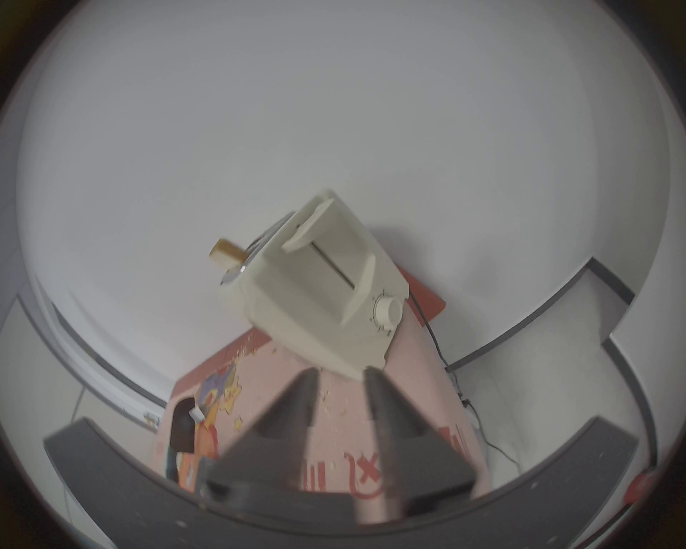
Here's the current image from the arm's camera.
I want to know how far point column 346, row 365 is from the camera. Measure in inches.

6.3 in

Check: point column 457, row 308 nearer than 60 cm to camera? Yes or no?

Yes

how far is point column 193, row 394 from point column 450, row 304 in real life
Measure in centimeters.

84.7 cm

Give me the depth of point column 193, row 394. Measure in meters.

0.443 m

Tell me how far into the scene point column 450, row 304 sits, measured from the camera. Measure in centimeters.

45.4 cm

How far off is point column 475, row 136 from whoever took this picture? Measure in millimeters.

243 mm

